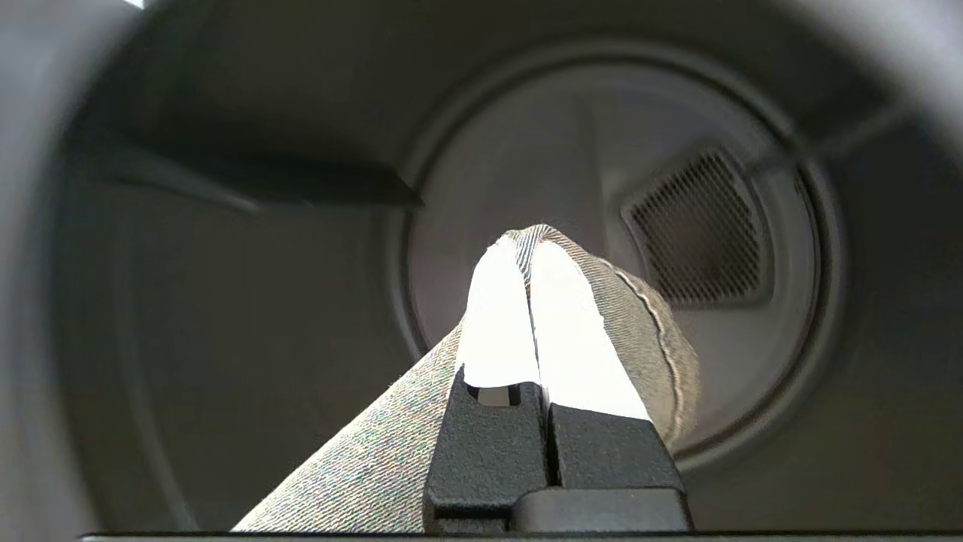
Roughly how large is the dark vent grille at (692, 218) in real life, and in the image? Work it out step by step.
Actual size ~ 19.9 cm
Edge pixels: (673, 170), (727, 302)
Size in the image = sqrt((727 - 673)**2 + (302 - 170)**2) = 143 px
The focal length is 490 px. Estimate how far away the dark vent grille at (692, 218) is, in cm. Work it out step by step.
Distance from the camera = focal length * actual size / size in the image = 490 * 19.9 / 143 = 68.2 cm
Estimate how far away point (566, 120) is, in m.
0.718
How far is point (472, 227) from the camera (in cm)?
81.3
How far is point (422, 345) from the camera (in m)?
0.844
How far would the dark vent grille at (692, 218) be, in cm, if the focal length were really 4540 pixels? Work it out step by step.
Distance from the camera = focal length * actual size / size in the image = 4540 * 19.9 / 143 = 631.8 cm
